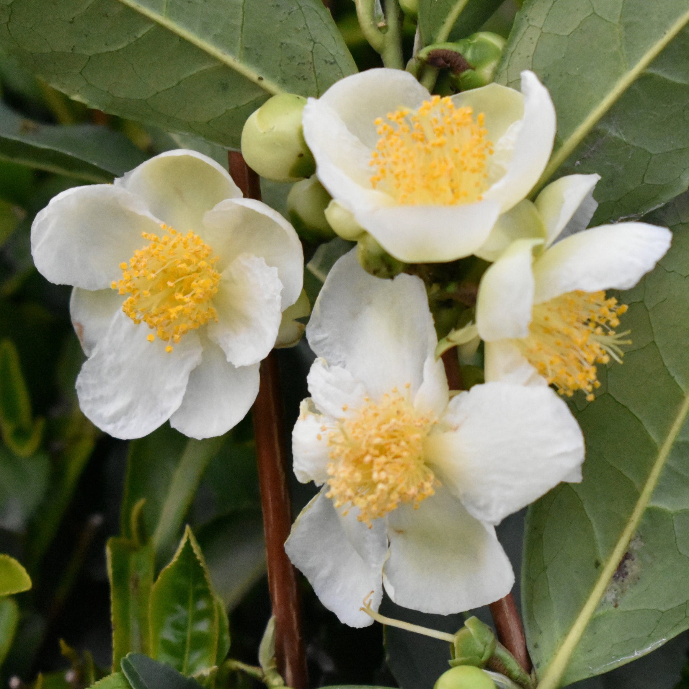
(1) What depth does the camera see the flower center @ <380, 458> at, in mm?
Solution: ~117 millimeters
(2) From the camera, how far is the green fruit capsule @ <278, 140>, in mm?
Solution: ~121 millimeters
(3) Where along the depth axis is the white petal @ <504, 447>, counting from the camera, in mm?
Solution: ~112 millimeters
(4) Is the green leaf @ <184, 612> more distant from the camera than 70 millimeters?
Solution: Yes
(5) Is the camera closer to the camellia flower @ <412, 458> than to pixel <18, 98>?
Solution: Yes
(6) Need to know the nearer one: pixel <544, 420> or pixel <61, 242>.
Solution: Pixel <544, 420>
